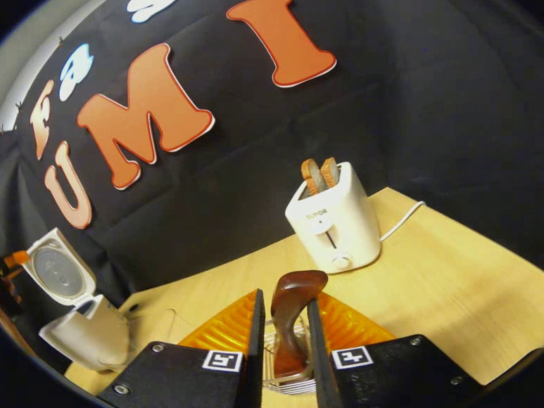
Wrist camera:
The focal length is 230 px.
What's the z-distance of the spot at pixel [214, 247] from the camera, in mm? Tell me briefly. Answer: 434 mm from the camera.
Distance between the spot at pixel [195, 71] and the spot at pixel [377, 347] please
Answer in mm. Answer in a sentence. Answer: My estimate is 464 mm.
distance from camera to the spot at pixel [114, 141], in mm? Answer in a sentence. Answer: That's 334 mm.
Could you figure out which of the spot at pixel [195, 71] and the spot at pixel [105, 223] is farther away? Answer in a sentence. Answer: That would be the spot at pixel [105, 223].
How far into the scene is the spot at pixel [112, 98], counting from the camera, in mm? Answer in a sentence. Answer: The camera is 308 mm from the spot at pixel [112, 98].
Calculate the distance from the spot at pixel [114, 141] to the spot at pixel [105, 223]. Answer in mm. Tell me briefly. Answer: Looks like 195 mm.
